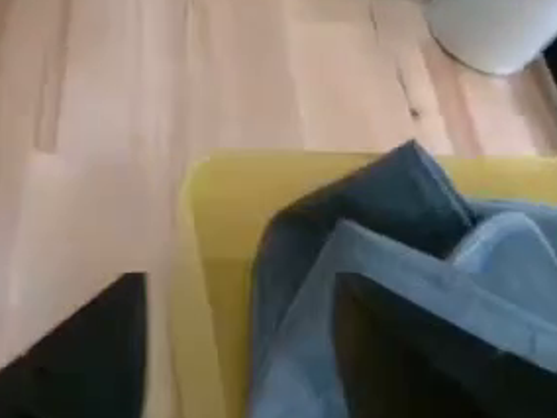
camera-to-spot at pixel <53, 238> distance: 10.0 in.
camera-to-spot at pixel <391, 93> distance: 14.8 in.
camera-to-spot at pixel <124, 415> distance: 3.1 in.
